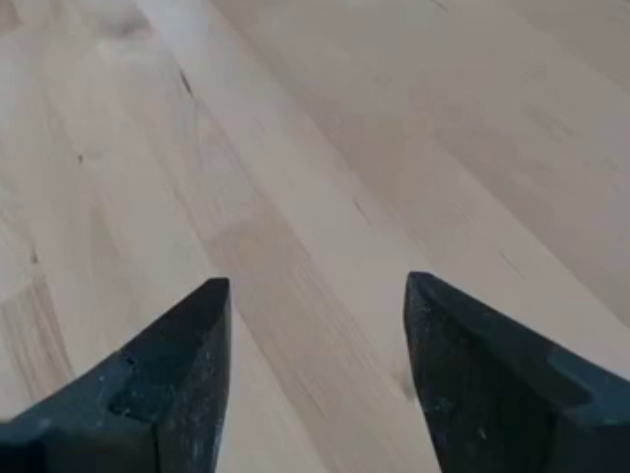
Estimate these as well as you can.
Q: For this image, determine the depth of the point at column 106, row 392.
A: 0.062m
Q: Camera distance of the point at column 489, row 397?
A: 0.078m
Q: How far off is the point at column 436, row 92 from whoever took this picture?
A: 0.342m
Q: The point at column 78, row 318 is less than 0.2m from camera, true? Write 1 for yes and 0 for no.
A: 0
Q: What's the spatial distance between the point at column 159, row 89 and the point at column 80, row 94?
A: 0.068m
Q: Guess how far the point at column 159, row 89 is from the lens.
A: 0.397m
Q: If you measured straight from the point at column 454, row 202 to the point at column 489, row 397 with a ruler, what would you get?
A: 0.236m
